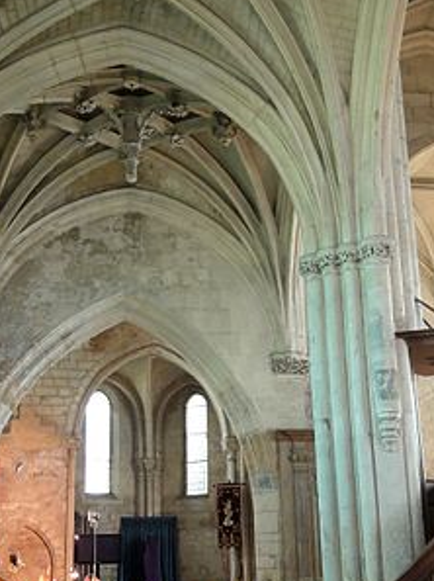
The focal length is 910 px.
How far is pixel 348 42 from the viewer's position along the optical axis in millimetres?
11951

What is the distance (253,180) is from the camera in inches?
708

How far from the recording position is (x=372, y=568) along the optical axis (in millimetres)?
10359

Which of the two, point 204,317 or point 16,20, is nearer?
point 16,20

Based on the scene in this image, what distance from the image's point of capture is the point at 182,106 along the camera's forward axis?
16400 millimetres

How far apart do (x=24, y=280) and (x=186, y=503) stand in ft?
43.1

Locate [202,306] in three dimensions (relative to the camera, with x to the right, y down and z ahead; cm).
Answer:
(-32, 34, 1959)

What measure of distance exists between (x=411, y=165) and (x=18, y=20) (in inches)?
308

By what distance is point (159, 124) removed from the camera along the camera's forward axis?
17231mm

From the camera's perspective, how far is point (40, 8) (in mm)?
12918

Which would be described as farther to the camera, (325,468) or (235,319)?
(235,319)

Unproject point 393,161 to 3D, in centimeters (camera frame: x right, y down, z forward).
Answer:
(240, -174, 1241)

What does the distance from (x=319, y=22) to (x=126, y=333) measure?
54.7ft

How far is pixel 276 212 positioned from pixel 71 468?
1158 centimetres

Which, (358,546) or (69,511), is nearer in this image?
(358,546)

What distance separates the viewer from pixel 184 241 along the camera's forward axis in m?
20.0

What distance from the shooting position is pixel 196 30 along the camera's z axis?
1390 centimetres

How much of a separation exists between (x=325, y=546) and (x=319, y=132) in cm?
536

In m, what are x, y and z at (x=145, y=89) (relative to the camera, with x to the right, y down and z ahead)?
(-1.29, -3.63, 16.51)

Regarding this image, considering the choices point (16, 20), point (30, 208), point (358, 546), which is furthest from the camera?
point (30, 208)

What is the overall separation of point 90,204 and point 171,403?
513 inches

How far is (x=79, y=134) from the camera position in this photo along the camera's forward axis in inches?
671

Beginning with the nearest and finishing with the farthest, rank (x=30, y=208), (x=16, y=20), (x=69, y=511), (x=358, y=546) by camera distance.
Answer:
(x=358, y=546)
(x=16, y=20)
(x=30, y=208)
(x=69, y=511)
